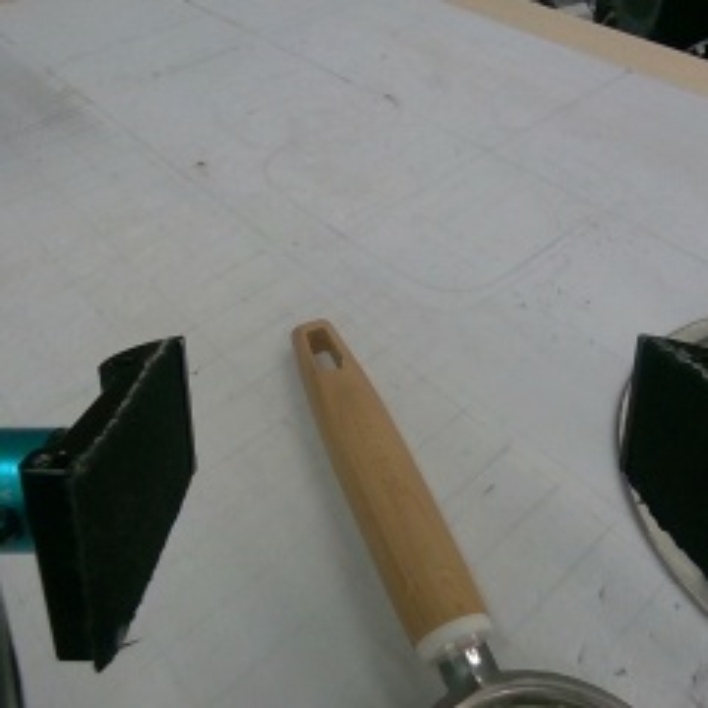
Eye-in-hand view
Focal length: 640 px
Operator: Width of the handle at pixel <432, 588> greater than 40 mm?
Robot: no
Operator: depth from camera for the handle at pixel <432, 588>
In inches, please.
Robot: 6.3 in
